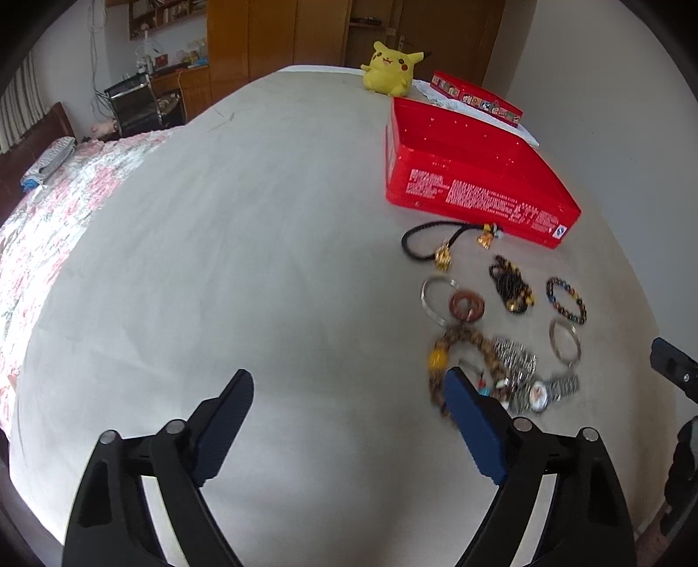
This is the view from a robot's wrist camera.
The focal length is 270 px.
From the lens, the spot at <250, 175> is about 0.274 meters away.
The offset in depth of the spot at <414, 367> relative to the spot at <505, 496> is 0.132 meters.
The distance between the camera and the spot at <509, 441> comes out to 0.062 meters.
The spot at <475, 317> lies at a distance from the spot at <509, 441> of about 0.145 meters.
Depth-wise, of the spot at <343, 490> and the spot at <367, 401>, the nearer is the spot at <343, 490>.
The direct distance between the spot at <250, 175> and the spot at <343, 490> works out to 0.315 meters.
